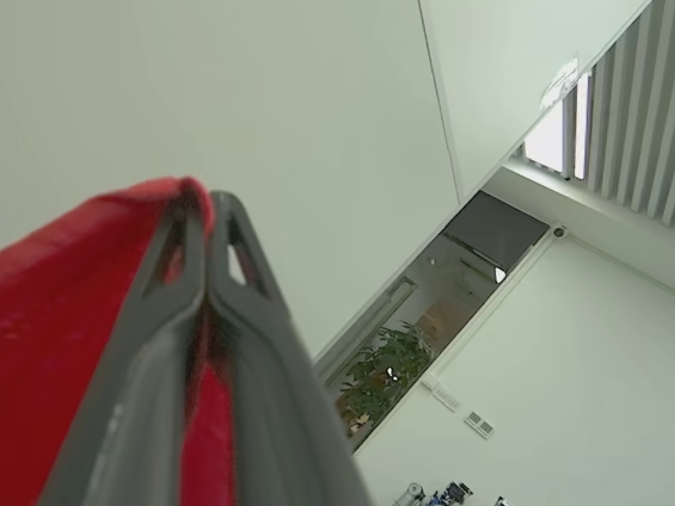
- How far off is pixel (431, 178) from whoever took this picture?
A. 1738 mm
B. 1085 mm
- B
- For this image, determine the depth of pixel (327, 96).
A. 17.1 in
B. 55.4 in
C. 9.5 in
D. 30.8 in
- D
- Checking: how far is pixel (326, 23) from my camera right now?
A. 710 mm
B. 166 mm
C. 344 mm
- A
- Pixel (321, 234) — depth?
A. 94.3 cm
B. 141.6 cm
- A
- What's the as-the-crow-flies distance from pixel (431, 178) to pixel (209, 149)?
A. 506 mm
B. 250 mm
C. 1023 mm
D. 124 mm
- A
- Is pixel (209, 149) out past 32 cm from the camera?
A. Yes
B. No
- A
